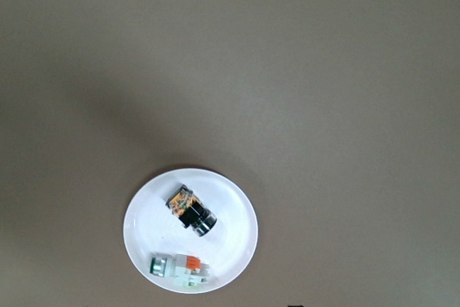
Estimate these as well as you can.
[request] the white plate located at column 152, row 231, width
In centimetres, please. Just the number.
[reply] 18.6
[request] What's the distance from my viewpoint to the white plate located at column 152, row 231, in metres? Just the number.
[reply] 0.474
